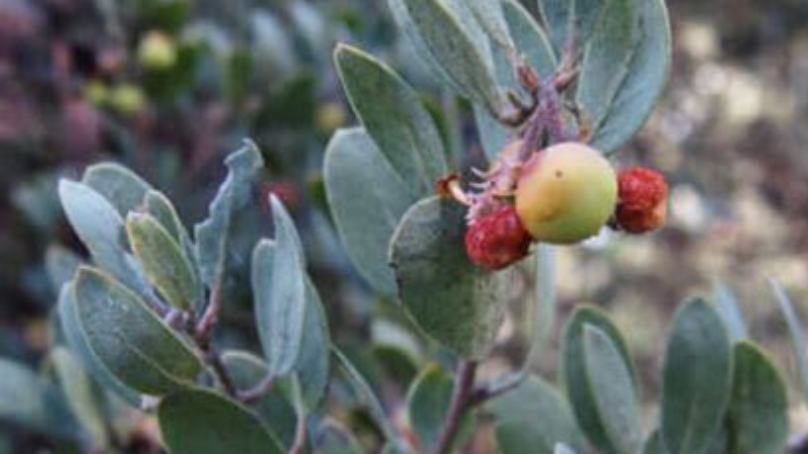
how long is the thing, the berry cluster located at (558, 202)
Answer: 1.9 cm
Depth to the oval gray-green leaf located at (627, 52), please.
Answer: 22.9 cm
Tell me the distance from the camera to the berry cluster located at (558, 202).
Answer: 21.0 cm
